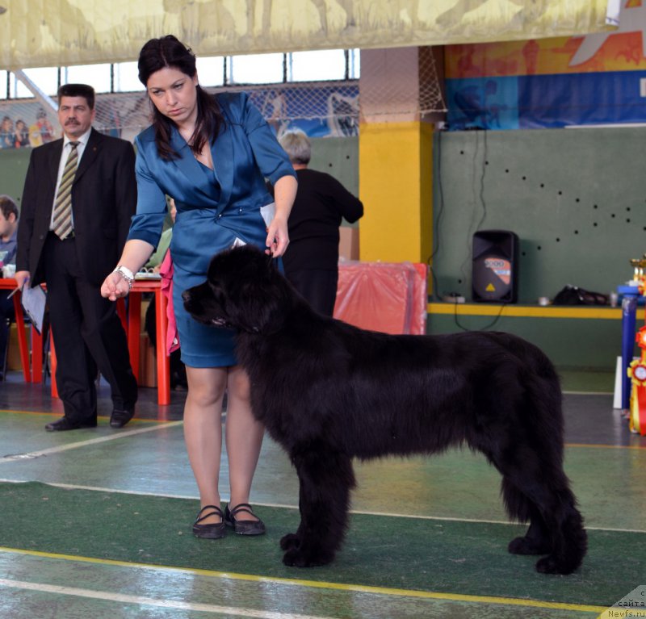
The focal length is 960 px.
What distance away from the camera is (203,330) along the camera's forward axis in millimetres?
3510

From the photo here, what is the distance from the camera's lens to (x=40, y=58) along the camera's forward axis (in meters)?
8.88

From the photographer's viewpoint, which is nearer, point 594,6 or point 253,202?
point 253,202

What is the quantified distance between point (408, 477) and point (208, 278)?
195 centimetres

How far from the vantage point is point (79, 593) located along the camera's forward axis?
2906 millimetres

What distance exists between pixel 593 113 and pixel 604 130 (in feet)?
1.37

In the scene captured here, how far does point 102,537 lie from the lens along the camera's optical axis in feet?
11.7

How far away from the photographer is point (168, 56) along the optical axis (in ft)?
10.7

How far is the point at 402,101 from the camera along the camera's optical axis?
1020 cm

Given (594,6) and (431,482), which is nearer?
(431,482)

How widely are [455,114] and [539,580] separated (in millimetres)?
8402

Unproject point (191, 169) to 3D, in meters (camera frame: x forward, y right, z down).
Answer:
(3.43, -0.47, -0.50)

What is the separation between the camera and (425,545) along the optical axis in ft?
11.3

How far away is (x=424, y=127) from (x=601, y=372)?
3.20 m

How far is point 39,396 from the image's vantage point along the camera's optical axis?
296 inches

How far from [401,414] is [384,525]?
755 millimetres

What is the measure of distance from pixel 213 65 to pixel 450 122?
4.25 m

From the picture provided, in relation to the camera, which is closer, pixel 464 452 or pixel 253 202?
pixel 253 202

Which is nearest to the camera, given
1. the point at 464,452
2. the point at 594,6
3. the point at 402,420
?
the point at 402,420

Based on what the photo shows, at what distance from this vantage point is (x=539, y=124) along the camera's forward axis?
1055 centimetres

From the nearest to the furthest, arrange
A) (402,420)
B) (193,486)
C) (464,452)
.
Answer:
(402,420)
(193,486)
(464,452)

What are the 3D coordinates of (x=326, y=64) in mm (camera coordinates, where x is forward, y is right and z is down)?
(12781, 48, -3248)

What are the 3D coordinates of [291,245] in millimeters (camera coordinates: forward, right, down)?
(6062, -201, -402)
